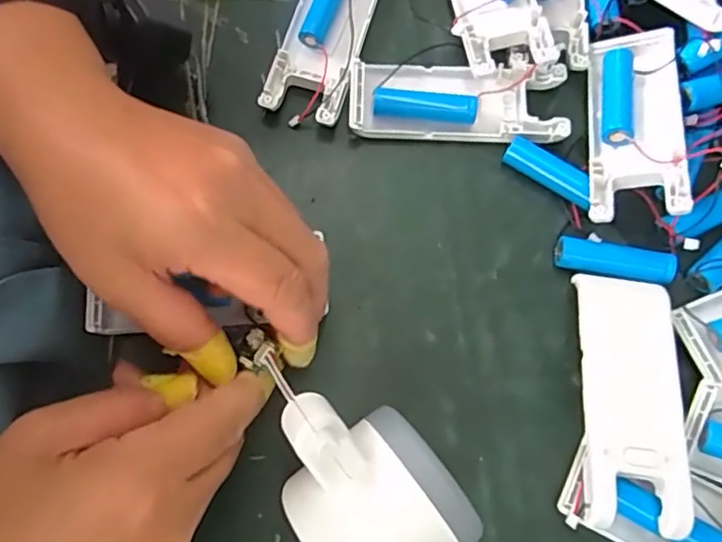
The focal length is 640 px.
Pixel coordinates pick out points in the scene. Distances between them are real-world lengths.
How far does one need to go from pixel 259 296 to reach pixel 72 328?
0.13 meters

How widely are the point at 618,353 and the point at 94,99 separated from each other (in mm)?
235

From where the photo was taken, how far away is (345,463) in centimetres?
22.1

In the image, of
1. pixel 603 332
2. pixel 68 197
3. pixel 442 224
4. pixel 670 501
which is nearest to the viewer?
pixel 68 197

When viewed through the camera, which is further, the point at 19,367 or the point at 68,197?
the point at 19,367

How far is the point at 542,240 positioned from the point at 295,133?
13.2cm

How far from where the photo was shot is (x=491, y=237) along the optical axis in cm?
30.7

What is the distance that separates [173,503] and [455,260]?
163 mm

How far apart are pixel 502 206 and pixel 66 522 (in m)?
0.23

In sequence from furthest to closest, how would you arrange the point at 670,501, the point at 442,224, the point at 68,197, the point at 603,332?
1. the point at 442,224
2. the point at 603,332
3. the point at 670,501
4. the point at 68,197

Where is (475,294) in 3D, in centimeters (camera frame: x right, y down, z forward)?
(5.3, 1.0, 29.9)

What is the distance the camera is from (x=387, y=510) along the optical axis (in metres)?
0.22

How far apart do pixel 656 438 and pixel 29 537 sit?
0.23m

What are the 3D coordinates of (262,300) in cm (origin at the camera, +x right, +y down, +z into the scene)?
(-3.6, 1.0, 23.1)

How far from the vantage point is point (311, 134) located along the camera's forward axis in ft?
1.04

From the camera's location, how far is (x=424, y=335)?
292 mm

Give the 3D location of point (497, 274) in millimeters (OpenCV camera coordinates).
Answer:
(63, 1, 302)

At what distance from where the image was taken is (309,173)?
0.31 m

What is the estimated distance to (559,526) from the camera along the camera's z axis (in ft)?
0.90

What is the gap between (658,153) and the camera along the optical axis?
0.937 ft

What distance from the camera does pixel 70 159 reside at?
0.22 metres

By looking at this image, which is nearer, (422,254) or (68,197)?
(68,197)

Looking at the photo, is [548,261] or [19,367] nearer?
[19,367]
